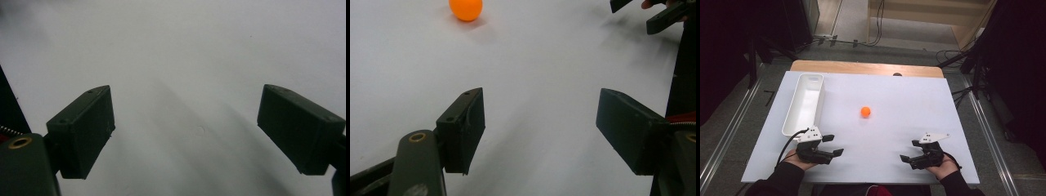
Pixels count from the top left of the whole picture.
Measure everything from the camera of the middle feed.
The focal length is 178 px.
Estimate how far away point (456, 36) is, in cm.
21.1
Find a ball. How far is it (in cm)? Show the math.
Location: (466, 9)
Edges: (451, 11), (481, 11)
Size in the image = 481 - 451 = 30 px
Real size ≈ 3.6 cm
Depth = focal length * real size / size in the image = 178 * 3.6 / 30 = 21.4 cm
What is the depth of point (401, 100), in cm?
15.3
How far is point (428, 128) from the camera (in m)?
0.143
